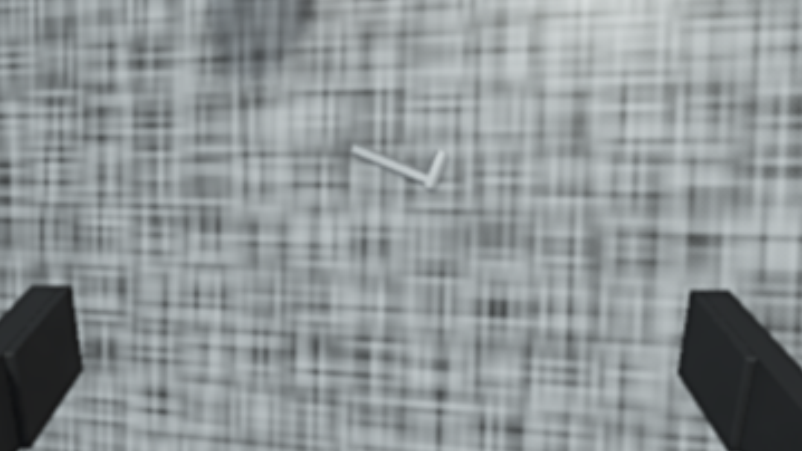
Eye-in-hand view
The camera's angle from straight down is 14°.
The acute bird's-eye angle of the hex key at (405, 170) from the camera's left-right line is 23°.
